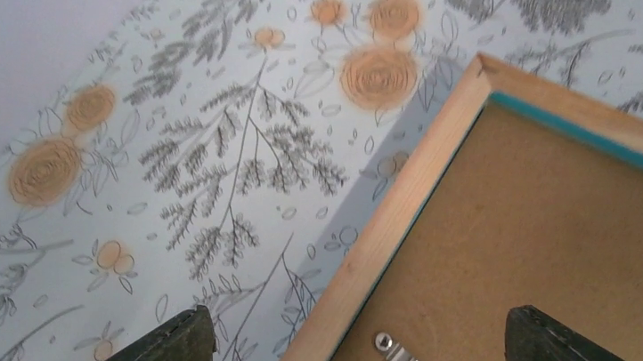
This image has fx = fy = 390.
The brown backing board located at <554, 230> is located 10 cm from the end effector's fingertips.
